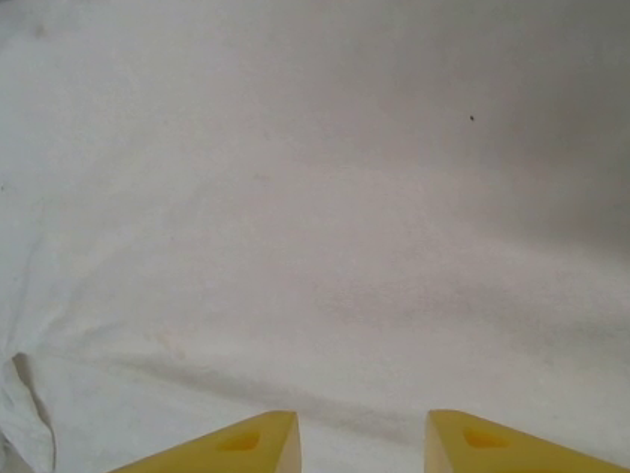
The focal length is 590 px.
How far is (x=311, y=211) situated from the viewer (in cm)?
14.5

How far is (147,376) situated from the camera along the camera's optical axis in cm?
22.8

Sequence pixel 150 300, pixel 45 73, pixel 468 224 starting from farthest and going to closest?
pixel 150 300
pixel 45 73
pixel 468 224

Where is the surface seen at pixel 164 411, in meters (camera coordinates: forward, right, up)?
(0.232, -0.058, -0.067)

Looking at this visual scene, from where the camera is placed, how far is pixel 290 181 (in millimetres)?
145

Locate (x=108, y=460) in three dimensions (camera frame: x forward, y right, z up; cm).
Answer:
(28.4, -9.7, -10.5)

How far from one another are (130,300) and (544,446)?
16.6 cm

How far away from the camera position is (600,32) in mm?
93

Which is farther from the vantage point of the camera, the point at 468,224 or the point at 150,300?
the point at 150,300

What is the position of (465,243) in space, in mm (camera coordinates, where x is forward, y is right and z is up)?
(125, 32, -2)

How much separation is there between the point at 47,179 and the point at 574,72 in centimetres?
17.7

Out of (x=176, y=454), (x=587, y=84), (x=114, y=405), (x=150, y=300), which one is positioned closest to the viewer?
(x=176, y=454)

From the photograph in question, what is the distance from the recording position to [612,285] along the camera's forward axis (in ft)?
0.360

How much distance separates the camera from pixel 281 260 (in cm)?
15.9

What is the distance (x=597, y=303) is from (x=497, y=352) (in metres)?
0.027

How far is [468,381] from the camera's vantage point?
0.460 feet

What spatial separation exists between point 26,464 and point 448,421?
1.142ft

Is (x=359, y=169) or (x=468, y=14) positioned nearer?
(x=468, y=14)

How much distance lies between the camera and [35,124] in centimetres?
19.9

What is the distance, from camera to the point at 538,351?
0.126 metres

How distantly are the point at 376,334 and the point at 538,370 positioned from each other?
1.61 inches

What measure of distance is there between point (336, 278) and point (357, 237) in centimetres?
1.5

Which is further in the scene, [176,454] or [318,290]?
[318,290]
